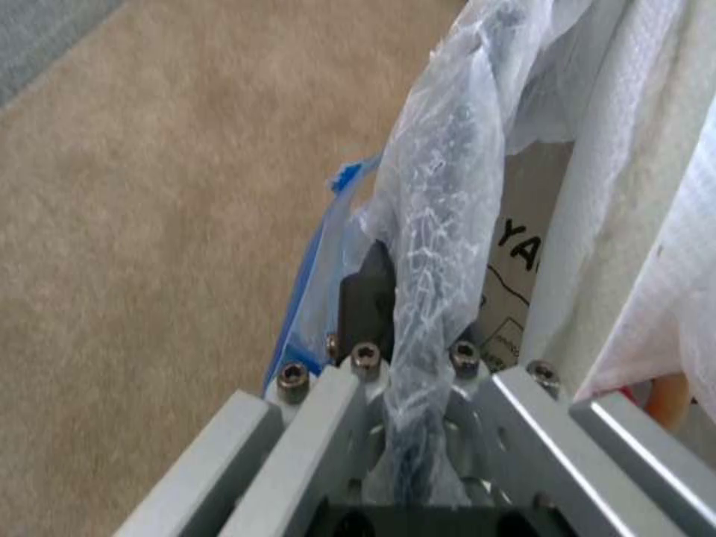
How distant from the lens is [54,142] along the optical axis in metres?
0.45

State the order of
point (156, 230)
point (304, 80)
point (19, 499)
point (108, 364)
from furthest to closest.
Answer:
point (304, 80)
point (156, 230)
point (108, 364)
point (19, 499)

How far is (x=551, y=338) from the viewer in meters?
0.12

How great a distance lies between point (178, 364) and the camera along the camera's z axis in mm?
382

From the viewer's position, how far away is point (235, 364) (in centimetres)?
39.6

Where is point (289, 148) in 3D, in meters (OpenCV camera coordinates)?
(-0.100, -0.136, 0.539)

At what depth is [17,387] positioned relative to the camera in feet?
1.11

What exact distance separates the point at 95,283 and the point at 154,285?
59mm

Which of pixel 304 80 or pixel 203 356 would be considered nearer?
pixel 203 356

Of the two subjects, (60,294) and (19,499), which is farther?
(60,294)

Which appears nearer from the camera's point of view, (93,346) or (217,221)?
(93,346)

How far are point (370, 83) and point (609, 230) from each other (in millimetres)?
590

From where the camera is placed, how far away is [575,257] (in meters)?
0.12

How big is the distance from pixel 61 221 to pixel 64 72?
0.20 metres

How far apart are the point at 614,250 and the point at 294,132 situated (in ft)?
1.65

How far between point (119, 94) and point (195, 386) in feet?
1.14

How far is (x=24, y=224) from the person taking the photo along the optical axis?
402 mm

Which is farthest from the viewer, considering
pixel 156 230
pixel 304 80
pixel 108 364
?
pixel 304 80

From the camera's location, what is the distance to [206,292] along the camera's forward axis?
42.1 cm

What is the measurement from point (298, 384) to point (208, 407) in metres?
0.32

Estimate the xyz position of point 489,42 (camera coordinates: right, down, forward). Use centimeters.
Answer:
(3.7, -4.9, 10.3)

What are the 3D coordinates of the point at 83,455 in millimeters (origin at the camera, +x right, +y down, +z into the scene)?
(-250, 127, 329)

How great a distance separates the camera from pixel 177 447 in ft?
1.15
